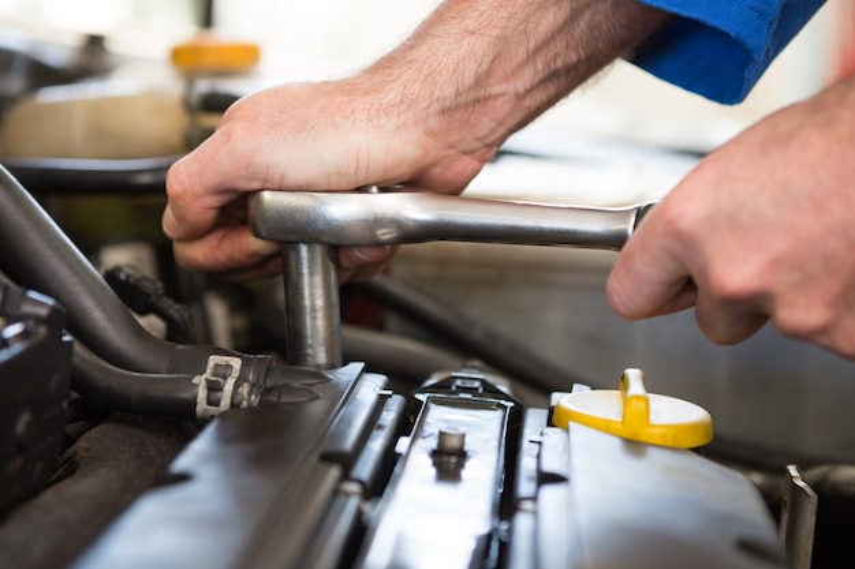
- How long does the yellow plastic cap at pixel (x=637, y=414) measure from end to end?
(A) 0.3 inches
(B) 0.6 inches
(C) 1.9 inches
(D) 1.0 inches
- C
